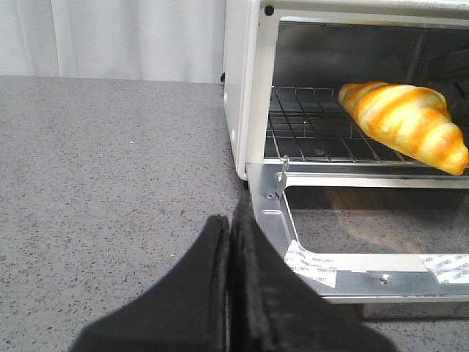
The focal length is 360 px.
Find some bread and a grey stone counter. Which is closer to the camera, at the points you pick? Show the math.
Bread: pixel (403, 121), depth ~ 32.3 cm
Grey stone counter: pixel (111, 169), depth ~ 42.3 cm
Compare the depths: 32.3 < 42.3
Answer: bread
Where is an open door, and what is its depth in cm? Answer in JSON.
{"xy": [352, 259], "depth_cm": 26.8}
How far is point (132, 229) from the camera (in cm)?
33.4
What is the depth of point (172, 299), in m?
0.068
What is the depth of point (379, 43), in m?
0.536
